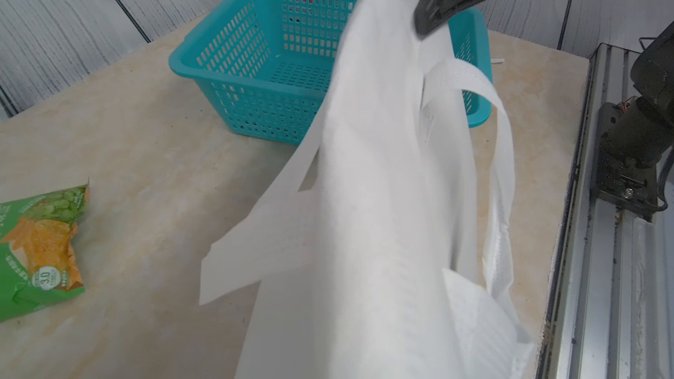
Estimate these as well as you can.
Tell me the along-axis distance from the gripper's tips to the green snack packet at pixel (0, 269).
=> For the fingertips to be even with the green snack packet at pixel (0, 269), the arm must advance 5.9 inches.
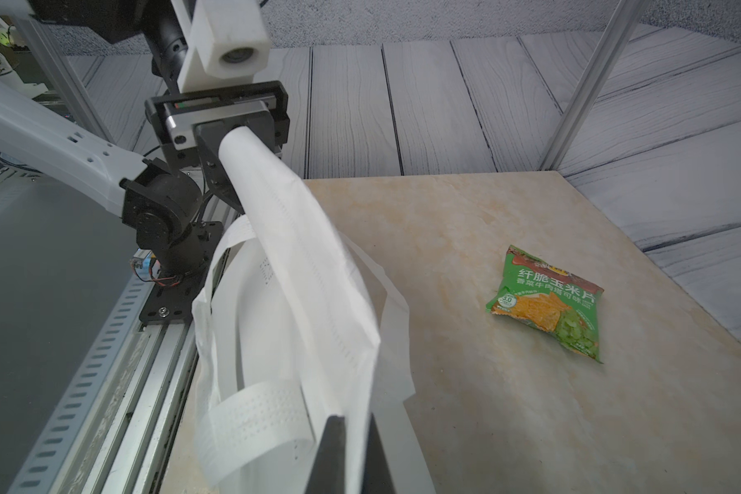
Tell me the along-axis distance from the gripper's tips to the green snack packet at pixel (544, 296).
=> For the fingertips to be even with the green snack packet at pixel (544, 296), the arm must advance 9.4 inches.
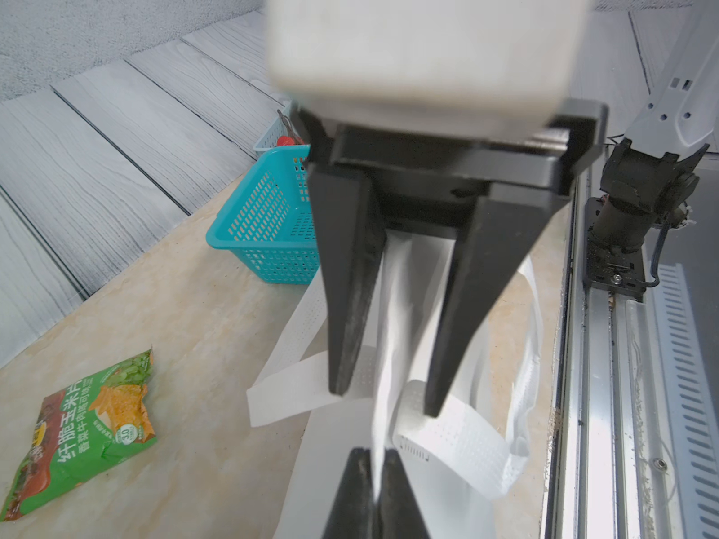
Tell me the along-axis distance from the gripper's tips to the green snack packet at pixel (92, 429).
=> For the fingertips to be even with the green snack packet at pixel (92, 429), the arm must advance 6.1 inches.
